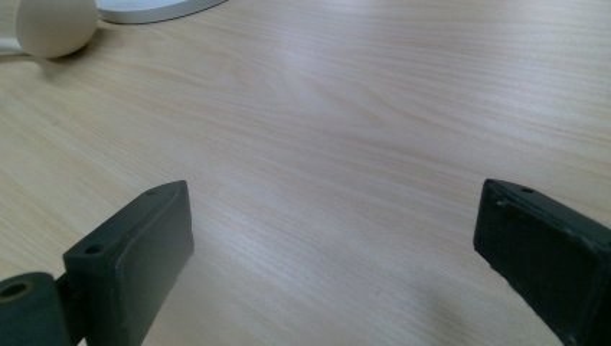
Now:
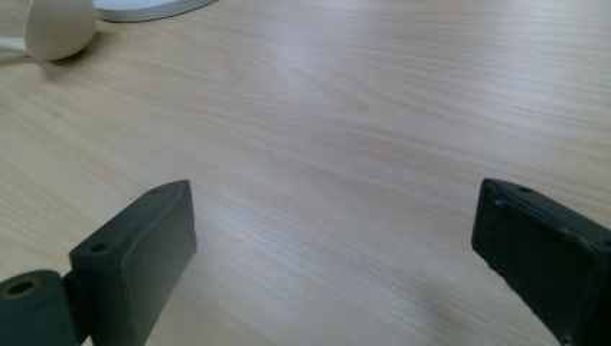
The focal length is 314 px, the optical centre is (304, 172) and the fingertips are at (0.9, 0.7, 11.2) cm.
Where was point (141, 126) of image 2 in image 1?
[143, 136]
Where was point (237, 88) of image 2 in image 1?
[244, 98]
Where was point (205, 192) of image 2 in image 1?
[208, 212]
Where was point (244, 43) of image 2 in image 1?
[252, 49]
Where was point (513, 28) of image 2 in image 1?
[524, 36]
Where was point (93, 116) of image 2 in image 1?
[92, 124]
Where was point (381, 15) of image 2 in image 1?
[394, 20]
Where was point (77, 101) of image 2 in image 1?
[77, 108]
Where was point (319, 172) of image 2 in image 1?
[330, 193]
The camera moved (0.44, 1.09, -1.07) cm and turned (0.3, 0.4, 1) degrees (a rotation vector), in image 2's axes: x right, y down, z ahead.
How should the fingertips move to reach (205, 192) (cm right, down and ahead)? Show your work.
Same point in image 1: (208, 212)
Lens distortion: small
With the camera's turn undone = (208, 212) rotated by (-0.3, -0.4, -1) degrees = (206, 215)
Disparity in y = 215 - 192 = 23 px
Pixels from centre = 215 - 172 = 43 px
Depth = (focal length * move down - pixels from centre * move ahead) / disparity = (314 * 1.09 - 43 * (-1.07)) / 23 = (342.26 - (-46.01)) / 23 = 388.27 / 23 = 16.9 cm
Right of the camera = (x - centre x) * depth / focal length = (205 - 304) * 16.9 / 314 = -5.3 cm
Down from the camera = (y - centre y) * depth / focal length = (192 - 172) * 16.9 / 314 = 1.1 cm
Offset = (right, down, depth) - fingertips = (-5.3, 1.1, 16.9) - (0.9, 0.7, 11.2) = (-6.2, 0.4, 5.7) cm
Between the fingers? no
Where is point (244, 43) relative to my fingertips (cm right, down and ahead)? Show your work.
Same point in image 1: (252, 49)
Lens distortion: small
With the camera's turn undone = (252, 49) rotated by (-0.3, -0.4, -1) degrees = (248, 52)
Disparity in y = 52 - 43 = 9 px, too small to triangulate
Estimated depth: about 25.2 cm
Right of the camera = (x - centre x) * depth / focal length = (244 - 304) * 25.2 / 314 = -4.8 cm
Down from the camera = (y - centre y) * depth / focal length = (43 - 172) * 25.2 / 314 = -10.4 cm
Offset = (right, down, depth) - fingertips = (-4.8, -10.4, 25.2) - (0.9, 0.7, 11.2) = (-5.7, -11.1, 14.0) cm
Between the fingers? no
